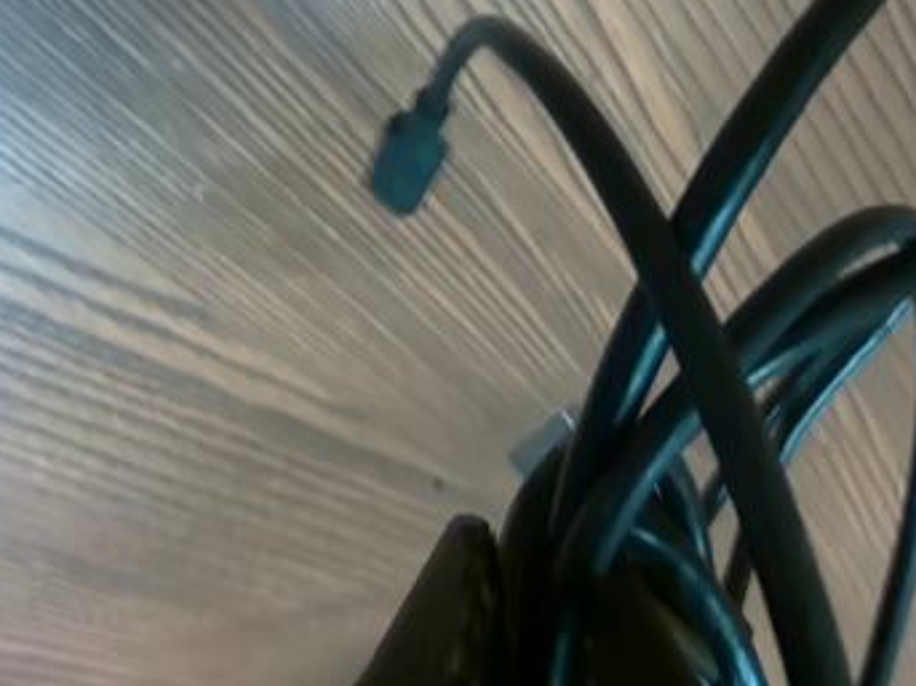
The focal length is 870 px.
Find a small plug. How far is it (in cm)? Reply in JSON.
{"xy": [412, 148], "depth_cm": 27.2}
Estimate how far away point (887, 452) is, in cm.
50.2
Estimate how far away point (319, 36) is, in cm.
24.0
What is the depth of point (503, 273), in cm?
31.5
